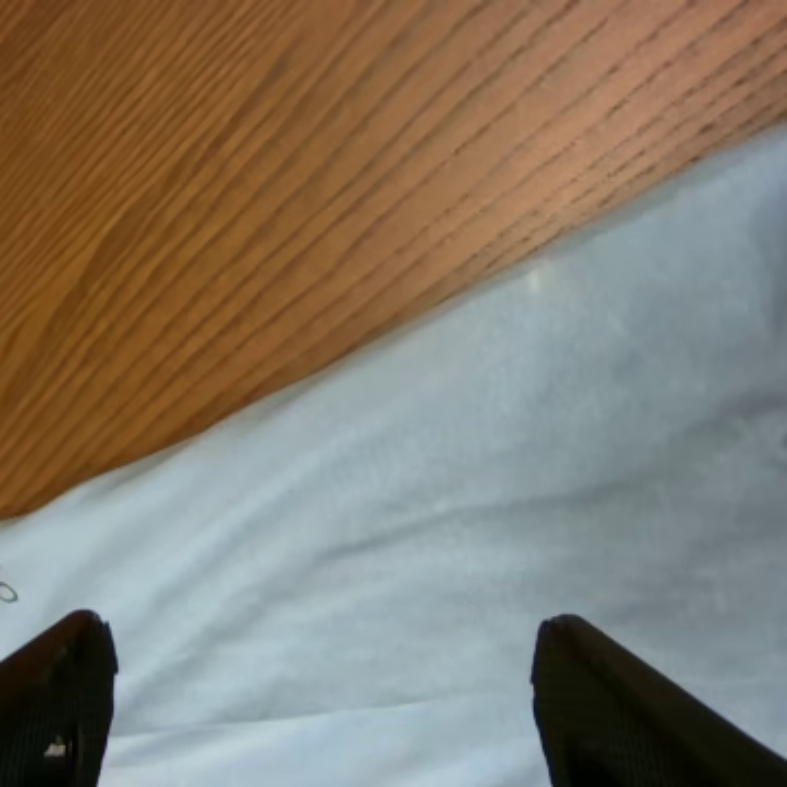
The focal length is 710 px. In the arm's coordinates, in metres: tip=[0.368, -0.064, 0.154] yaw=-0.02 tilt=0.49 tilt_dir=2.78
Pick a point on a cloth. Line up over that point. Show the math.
Cloth: at (661, 447)
Where the gripper would land: (543, 379)
Gap right in the picture ≈ 0.038 m
Gap up in the picture ≈ -0.017 m
Picture right, in the arm's axes = (cos(yaw), sin(yaw)) = (cos(-0.02), sin(-0.02)) = (1.000, -0.020)
Picture up, in the arm's axes = (-sin(yaw), cos(yaw)) = (0.020, 1.000)
Move = gap right × picture right + gap up × picture up = 0.038 × (1.000, -0.020) + (-0.017) × (0.020, 1.000) = (0.038, -0.018) m
Goal = tip + move = (0.368, -0.064) + (0.038, -0.018) = (0.406, -0.082) m
Length of the move = √(0.038² + (-0.018)²) = 0.042 m
Lined up before moving (within 0.02 m)? 0.042 ≥ 0.02, so no
